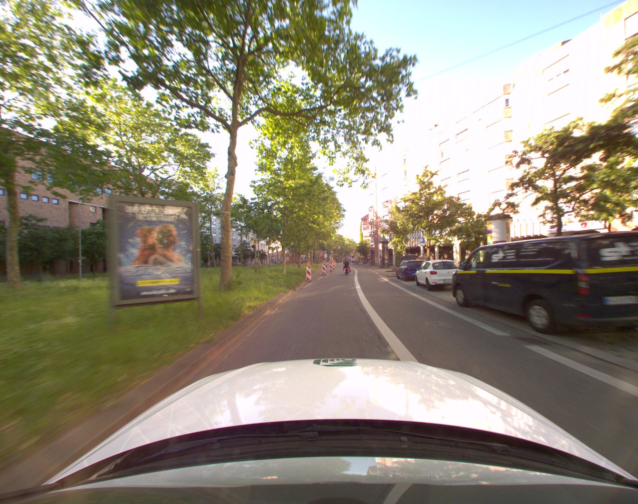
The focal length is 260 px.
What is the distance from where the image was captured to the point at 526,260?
5.54m

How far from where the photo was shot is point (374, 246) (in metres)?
56.2

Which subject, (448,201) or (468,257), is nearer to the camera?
(468,257)

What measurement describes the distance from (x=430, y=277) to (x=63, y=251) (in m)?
37.5

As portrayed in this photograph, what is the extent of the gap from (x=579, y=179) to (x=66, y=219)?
63364 millimetres

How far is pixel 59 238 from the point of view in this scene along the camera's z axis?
86.0 feet

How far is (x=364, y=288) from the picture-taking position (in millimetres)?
13919

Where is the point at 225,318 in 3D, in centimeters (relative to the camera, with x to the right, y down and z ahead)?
(-204, 143, 584)

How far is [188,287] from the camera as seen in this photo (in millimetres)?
5371

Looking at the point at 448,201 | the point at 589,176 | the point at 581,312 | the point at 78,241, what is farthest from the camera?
the point at 78,241

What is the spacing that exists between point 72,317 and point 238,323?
3.87 meters

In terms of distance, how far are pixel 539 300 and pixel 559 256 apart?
0.96m

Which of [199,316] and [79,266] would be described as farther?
[79,266]

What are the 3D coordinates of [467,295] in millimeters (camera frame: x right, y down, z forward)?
(4529, 1298, 7827)

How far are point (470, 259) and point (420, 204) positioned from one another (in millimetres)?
13585

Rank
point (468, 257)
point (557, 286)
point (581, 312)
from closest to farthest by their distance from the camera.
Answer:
1. point (581, 312)
2. point (557, 286)
3. point (468, 257)

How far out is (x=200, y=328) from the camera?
5078mm

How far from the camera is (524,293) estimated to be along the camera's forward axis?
18.1 ft

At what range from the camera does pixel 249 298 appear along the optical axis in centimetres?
829

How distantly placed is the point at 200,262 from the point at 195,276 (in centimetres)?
31

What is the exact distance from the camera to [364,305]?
8.72 m

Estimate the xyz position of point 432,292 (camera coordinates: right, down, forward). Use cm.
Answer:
(508, 181, 1156)
